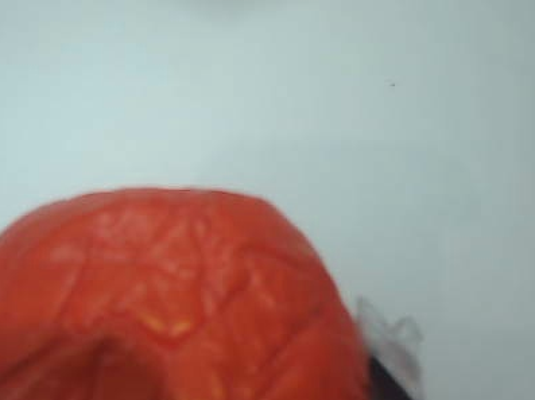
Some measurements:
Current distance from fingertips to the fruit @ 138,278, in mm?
The gap is 23 mm.
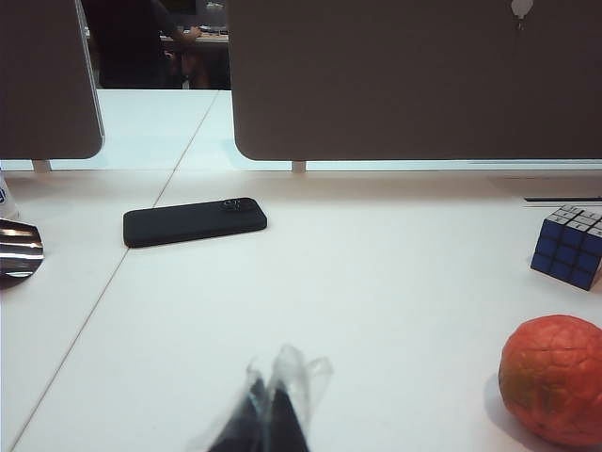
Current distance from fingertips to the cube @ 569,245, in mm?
The gap is 417 mm.
